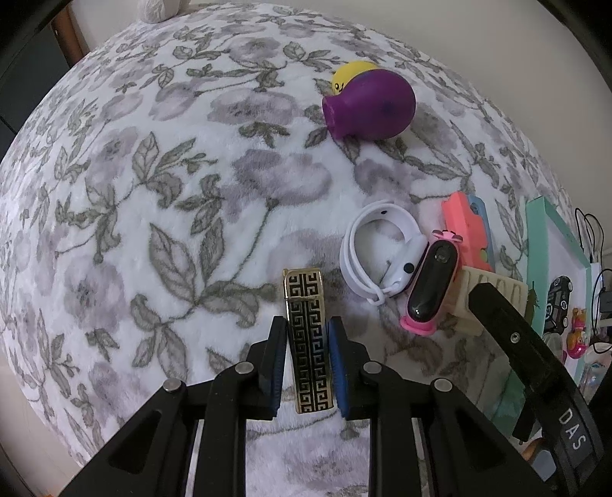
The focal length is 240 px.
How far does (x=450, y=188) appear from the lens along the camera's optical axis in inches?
6.66

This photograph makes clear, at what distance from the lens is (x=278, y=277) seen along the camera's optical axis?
0.444 ft

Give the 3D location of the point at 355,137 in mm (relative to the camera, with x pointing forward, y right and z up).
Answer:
(168, 38, 87)

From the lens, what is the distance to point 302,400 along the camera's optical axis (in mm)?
104

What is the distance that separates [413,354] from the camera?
5.22 inches

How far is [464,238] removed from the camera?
13.8cm

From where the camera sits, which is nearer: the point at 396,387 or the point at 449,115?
the point at 396,387

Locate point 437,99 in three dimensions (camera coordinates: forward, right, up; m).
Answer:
(0.203, 0.151, 0.176)

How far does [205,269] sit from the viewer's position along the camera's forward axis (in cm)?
13.1

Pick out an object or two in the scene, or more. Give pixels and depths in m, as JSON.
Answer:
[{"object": "strap watch", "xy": [377, 257], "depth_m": 0.146}, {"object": "cased watch", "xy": [430, 287], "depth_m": 0.104}, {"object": "patterned lighter", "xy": [309, 341], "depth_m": 0.110}]

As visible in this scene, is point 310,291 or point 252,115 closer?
point 310,291

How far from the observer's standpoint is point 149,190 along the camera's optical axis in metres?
0.139

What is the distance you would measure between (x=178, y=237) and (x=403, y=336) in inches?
6.19

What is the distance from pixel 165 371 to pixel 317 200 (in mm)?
147

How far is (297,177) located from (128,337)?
0.156m

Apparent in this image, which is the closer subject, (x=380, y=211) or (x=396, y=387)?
(x=396, y=387)

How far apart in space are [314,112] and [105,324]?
0.225 meters

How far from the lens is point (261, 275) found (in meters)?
0.135
